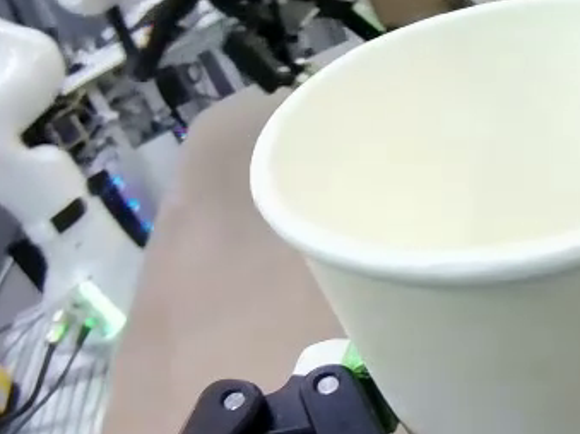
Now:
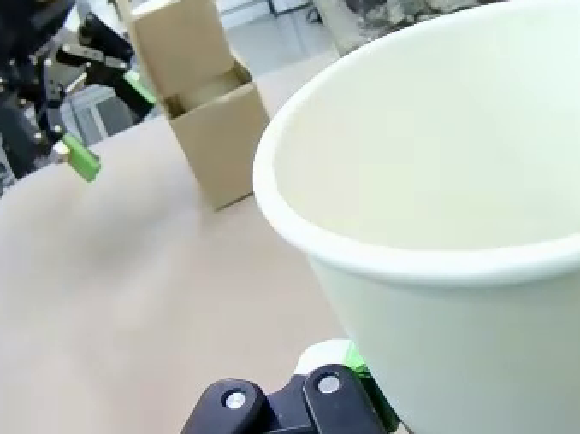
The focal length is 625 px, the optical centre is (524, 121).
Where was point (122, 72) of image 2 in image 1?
[350, 5]
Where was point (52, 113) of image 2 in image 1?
[293, 47]
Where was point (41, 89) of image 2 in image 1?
[279, 26]
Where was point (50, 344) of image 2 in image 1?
[294, 261]
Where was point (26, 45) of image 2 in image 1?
out of view
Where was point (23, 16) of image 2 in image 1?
out of view
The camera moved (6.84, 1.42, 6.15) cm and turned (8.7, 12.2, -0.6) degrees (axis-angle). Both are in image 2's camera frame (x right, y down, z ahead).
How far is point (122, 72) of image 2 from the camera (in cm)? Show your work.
Same point in image 1: (350, 5)
Lens distortion: too large to triangulate
Depth ≈ 45.9 cm
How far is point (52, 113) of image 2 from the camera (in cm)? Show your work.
Same point in image 1: (293, 47)
Lens distortion: too large to triangulate
Depth ≈ 36.9 cm
